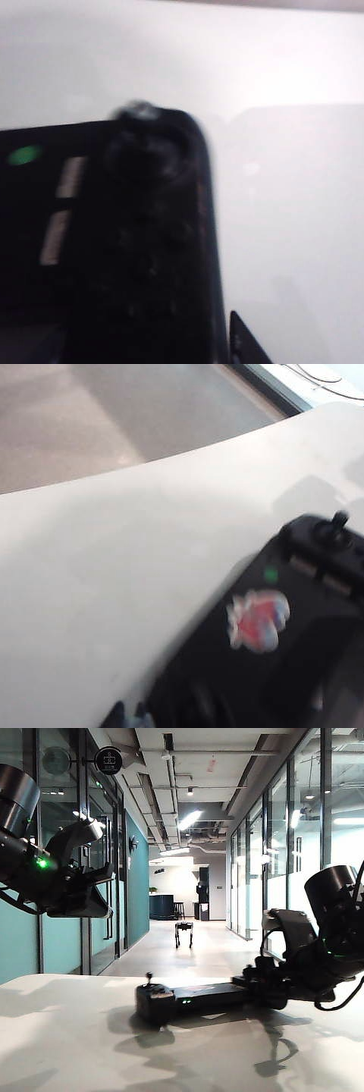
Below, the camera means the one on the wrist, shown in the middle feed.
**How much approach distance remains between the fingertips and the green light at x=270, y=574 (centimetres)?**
approximately 19.0 centimetres

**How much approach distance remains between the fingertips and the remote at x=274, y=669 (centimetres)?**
approximately 12.5 centimetres

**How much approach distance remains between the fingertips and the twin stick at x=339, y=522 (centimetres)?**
approximately 22.9 centimetres

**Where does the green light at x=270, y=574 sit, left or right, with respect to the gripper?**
right

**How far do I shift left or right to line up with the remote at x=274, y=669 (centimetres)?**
7.2 centimetres to the right

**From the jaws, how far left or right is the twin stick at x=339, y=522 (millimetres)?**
136 millimetres to the right

